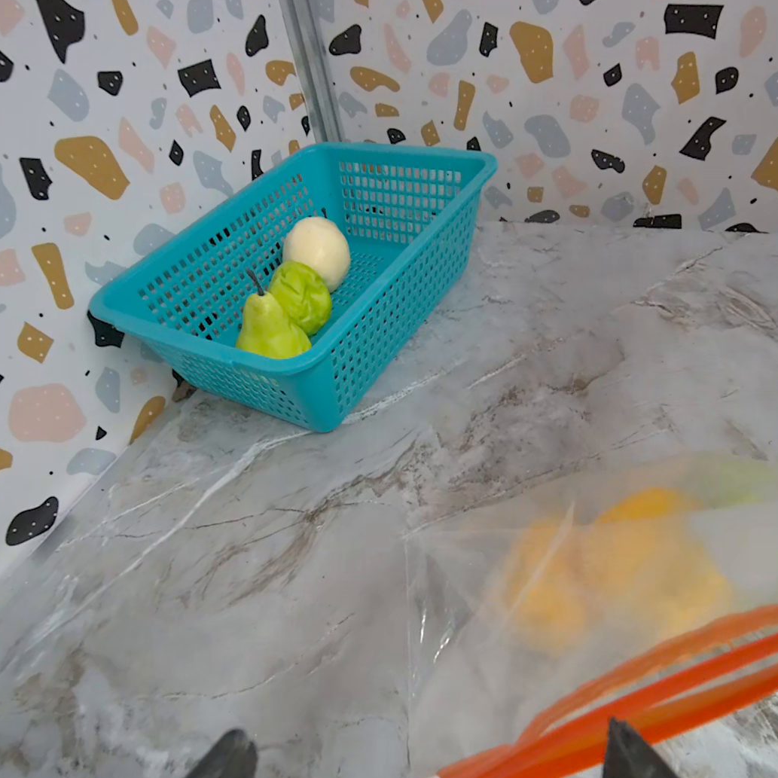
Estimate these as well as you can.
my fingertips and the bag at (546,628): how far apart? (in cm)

Approx. 24.6 centimeters.

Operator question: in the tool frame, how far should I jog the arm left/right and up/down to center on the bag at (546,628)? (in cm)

Right 7.5 centimeters, down 14.7 centimeters.

